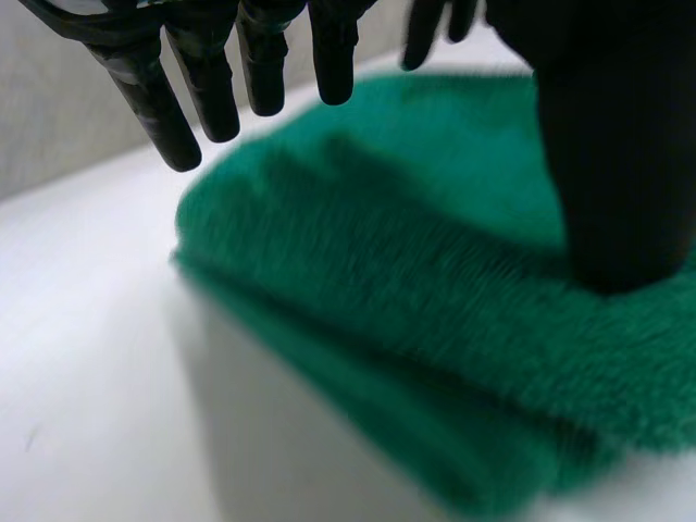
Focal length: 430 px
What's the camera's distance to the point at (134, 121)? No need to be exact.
23 in
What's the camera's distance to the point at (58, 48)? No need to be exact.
20 in
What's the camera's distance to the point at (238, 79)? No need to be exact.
25 in
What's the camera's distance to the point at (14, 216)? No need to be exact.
17 in
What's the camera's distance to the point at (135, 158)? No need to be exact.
22 in
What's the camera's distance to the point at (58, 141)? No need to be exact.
22 in
